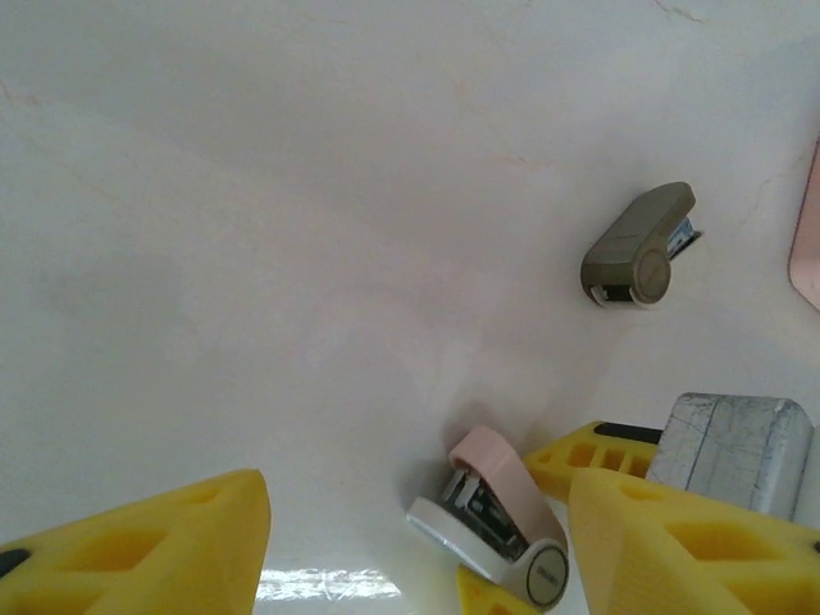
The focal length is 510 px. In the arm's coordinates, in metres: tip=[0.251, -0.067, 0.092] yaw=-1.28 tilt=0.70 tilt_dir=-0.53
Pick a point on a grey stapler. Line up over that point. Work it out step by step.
Grey stapler: pixel (637, 244)
Spot straight below the gripper: (290, 418)
Gap right in the image ≈ 0.137 m
Gap up in the image ≈ 0.060 m
Image right, in the arm's axes = (cos(yaw), sin(yaw)) = (cos(-1.28), sin(-1.28)) = (0.287, -0.958)
Image up, in the arm's axes = (-sin(yaw), cos(yaw)) = (0.958, 0.287)
Move = gap right × image right + gap up × image up = 0.137 × (0.287, -0.958) + 0.060 × (0.958, 0.287) = (0.097, -0.114) m
Goal = tip + move = (0.251, -0.067) + (0.097, -0.114) = (0.348, -0.181) m
Distance to move = √(0.097² + (-0.114)²) = 0.150 m
Lined up before the move (within 0.02 m)? 0.150 ≥ 0.02, so no
